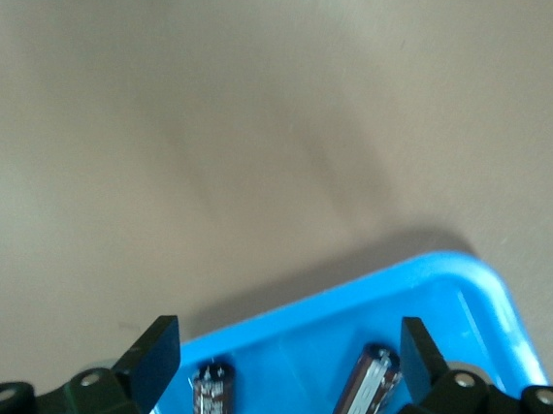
The side of the gripper that the electrolytic capacitor @ column 375, row 375 is on is the right.
Going by the hand-eye camera, the hand must shift toward the electrolytic capacitor @ column 375, row 375 down.
